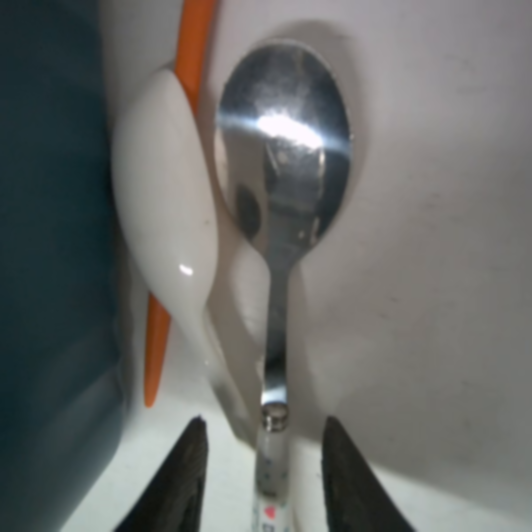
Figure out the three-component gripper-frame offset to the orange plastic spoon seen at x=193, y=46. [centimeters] Left: 2 centimeters, then up: 10 centimeters, then forward: 3 centimeters.
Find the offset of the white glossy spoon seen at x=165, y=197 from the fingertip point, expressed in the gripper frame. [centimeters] Left: 2 centimeters, then up: 7 centimeters, then forward: 1 centimeter.
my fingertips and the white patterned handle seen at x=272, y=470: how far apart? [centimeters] About 1 centimeter.
